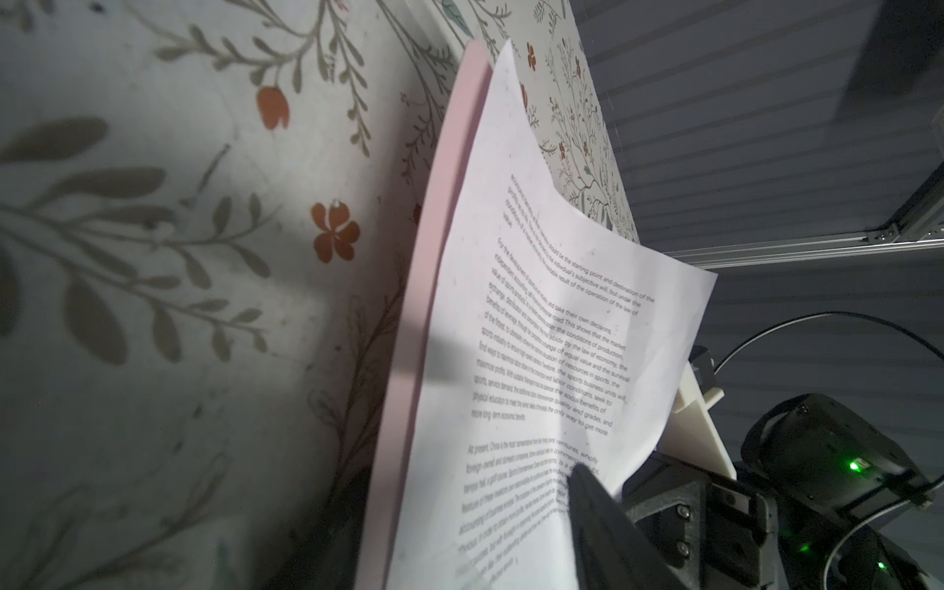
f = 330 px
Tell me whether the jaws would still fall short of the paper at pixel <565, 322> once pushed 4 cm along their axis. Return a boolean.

true

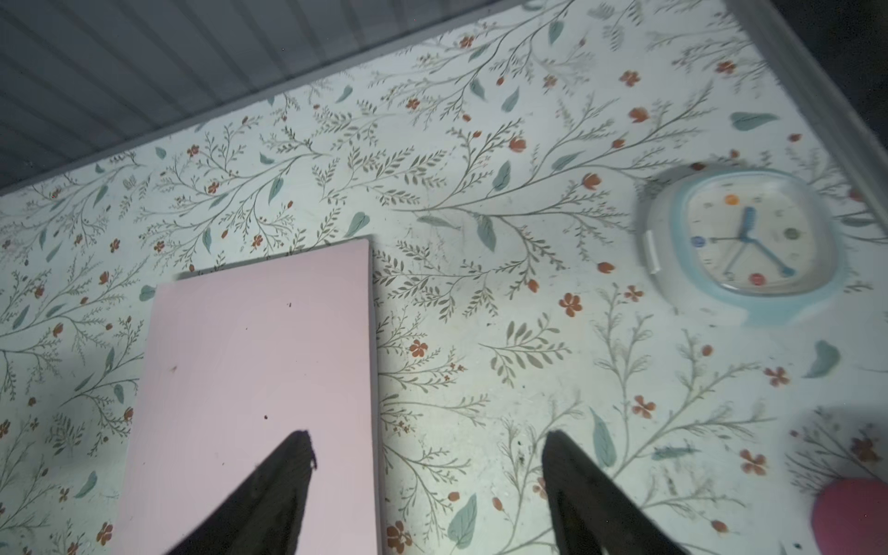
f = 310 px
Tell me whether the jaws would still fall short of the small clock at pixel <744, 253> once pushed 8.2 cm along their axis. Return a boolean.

true

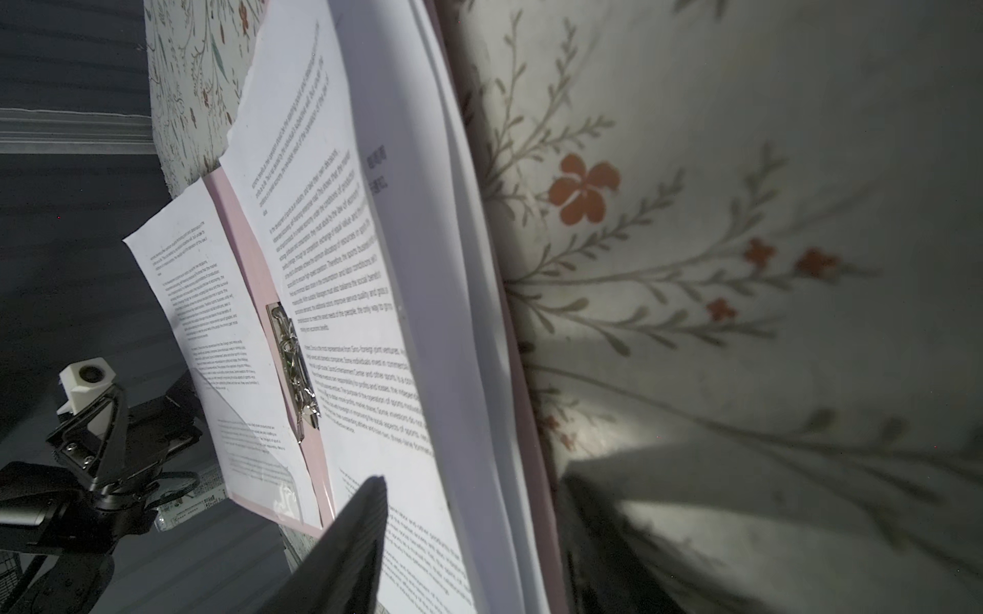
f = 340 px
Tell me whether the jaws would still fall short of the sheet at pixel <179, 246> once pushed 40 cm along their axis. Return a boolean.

false

